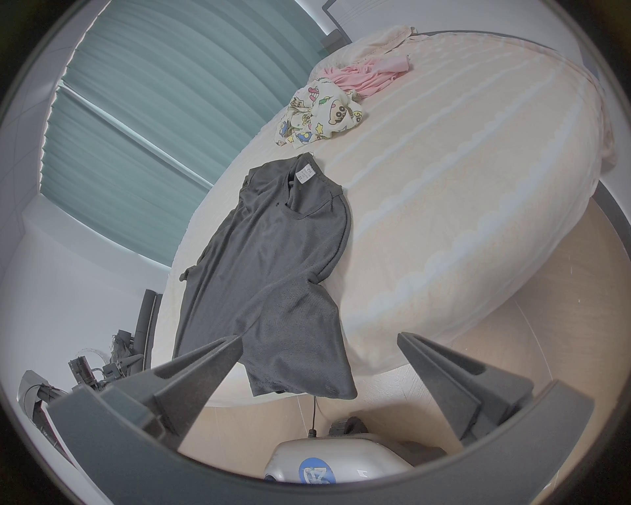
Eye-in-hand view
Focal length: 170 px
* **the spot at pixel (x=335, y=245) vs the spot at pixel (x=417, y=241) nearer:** spot at pixel (x=417, y=241)
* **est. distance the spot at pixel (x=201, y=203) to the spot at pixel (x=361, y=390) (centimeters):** 162
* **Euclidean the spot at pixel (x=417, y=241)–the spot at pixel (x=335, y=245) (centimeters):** 8
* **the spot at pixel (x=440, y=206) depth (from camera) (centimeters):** 13
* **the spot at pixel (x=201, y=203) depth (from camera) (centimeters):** 126
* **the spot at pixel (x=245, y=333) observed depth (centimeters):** 20
